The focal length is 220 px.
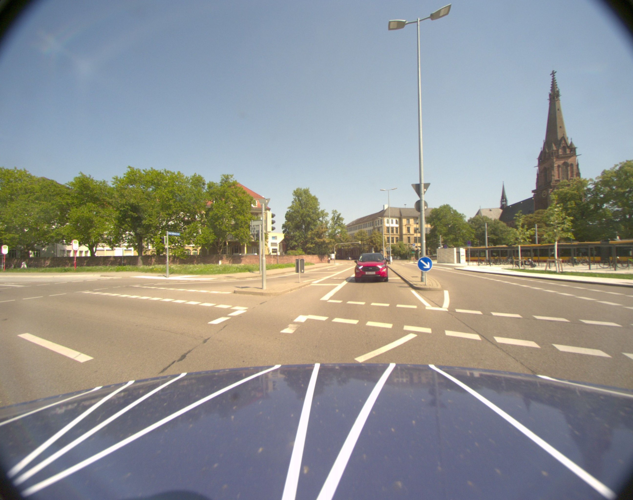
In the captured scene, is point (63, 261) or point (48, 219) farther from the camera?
point (63, 261)

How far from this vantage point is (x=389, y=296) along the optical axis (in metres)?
7.85

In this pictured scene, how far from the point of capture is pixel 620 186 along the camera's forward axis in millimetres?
44850

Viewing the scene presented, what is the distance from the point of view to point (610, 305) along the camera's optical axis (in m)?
6.22

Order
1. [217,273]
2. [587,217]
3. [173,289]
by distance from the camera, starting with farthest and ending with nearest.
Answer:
[587,217]
[217,273]
[173,289]

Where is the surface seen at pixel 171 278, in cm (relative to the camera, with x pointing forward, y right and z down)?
(1682, -1109, 199)

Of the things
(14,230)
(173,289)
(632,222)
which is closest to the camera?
(173,289)

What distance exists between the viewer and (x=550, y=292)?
8.25 m

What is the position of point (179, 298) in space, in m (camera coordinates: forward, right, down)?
(8.76, -5.44, 1.80)

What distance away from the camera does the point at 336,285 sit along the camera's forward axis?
1148 centimetres

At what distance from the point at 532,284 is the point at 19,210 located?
6127 centimetres

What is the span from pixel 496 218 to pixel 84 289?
4030 inches

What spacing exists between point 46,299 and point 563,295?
782 inches

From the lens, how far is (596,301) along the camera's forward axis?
687cm

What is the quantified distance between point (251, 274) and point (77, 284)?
1120cm

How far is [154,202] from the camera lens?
29477 millimetres

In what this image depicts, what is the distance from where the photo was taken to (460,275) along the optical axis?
48.6 ft

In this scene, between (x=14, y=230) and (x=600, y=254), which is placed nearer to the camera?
(x=600, y=254)

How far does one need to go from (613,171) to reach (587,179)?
639 cm

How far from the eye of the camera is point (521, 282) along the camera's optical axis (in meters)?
11.2

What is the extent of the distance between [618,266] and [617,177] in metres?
42.5

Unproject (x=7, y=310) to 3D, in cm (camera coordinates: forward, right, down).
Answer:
(732, -1024, 192)

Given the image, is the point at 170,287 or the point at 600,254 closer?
the point at 170,287
